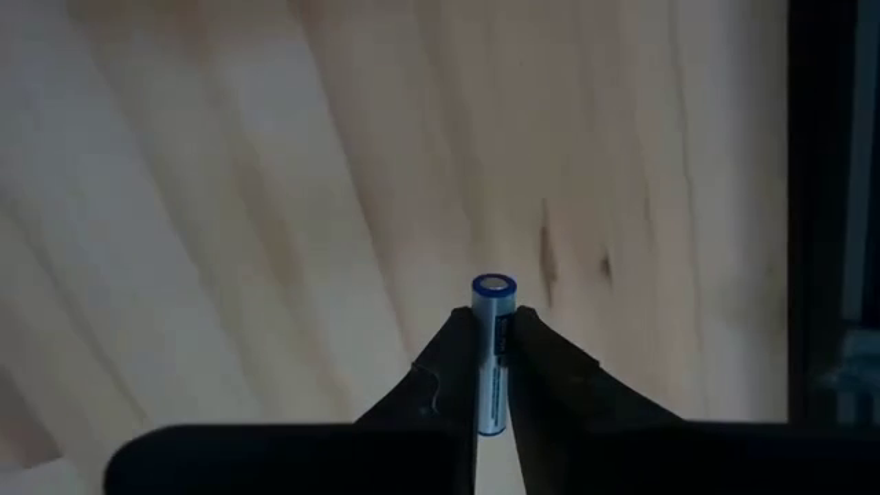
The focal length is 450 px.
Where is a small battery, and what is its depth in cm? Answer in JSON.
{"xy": [491, 310], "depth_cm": 9.4}
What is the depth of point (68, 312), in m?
0.128
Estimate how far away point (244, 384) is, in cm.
14.2
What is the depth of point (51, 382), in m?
0.134
